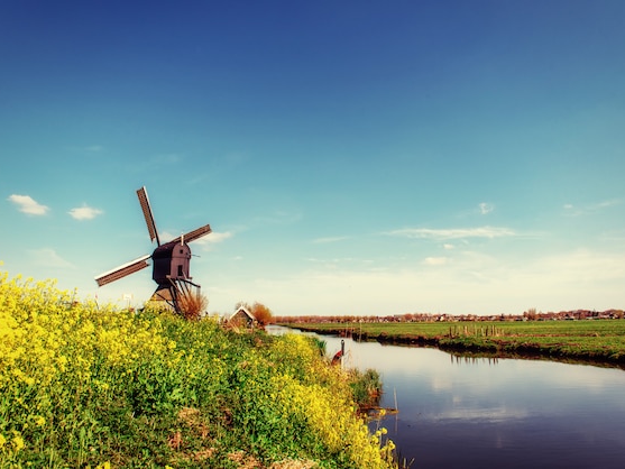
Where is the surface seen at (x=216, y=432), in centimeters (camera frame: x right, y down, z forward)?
(-211, 435, 955)

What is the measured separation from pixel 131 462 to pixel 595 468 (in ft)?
54.1

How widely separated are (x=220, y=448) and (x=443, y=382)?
2696 cm

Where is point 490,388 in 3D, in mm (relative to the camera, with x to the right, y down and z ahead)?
(12316, 10674, 29411)

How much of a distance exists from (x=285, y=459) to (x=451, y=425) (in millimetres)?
14832

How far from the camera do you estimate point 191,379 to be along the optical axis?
10765 mm

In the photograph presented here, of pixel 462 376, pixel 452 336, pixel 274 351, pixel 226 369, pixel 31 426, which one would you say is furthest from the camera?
pixel 452 336

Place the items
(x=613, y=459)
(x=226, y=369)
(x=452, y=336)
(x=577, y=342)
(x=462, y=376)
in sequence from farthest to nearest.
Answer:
1. (x=452, y=336)
2. (x=577, y=342)
3. (x=462, y=376)
4. (x=613, y=459)
5. (x=226, y=369)

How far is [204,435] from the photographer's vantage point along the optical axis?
9167mm

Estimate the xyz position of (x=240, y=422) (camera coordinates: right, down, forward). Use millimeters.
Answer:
(-1690, 4457, 10296)

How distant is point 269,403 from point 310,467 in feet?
8.52

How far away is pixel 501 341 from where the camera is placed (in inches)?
2129

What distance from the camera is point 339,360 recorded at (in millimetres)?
30877

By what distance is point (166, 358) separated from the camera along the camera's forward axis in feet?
39.1

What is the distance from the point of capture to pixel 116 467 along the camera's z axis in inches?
273

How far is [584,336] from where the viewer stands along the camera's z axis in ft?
198

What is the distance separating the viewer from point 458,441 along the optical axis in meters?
18.9

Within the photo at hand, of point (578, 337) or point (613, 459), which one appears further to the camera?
point (578, 337)

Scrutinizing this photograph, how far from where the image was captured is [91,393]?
27.9ft

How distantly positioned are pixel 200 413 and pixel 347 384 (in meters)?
14.7

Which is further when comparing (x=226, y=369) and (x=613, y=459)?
(x=613, y=459)

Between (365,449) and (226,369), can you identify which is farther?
(226,369)

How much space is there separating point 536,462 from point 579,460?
1691 millimetres
